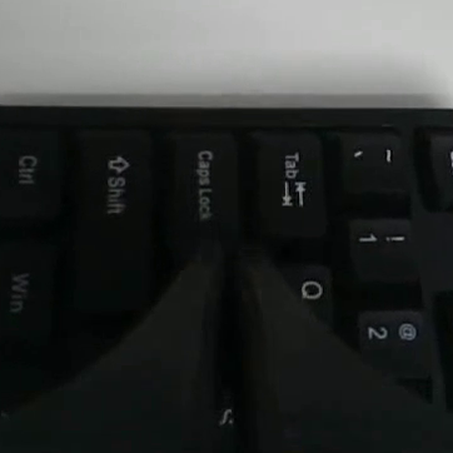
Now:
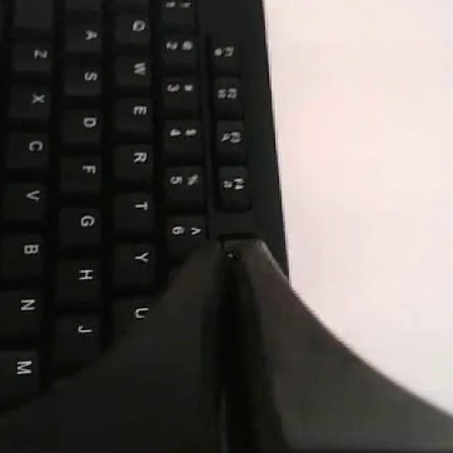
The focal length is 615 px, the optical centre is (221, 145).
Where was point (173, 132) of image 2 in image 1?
out of view
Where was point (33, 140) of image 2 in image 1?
out of view
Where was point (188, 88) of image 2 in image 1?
hidden
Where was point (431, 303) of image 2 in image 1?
out of view
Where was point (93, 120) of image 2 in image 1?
out of view
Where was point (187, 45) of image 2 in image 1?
[405, 334]
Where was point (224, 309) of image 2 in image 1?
on the gripper
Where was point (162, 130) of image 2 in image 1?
out of view
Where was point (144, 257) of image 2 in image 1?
out of view
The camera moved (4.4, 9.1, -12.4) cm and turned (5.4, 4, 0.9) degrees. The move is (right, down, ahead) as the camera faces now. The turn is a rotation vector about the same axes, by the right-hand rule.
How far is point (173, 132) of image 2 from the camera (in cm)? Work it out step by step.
Match in image 1: out of view, so can't triangulate
Depth: about 23.7 cm
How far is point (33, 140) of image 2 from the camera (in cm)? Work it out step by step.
Match in image 1: out of view, so can't triangulate
Depth: about 22.7 cm
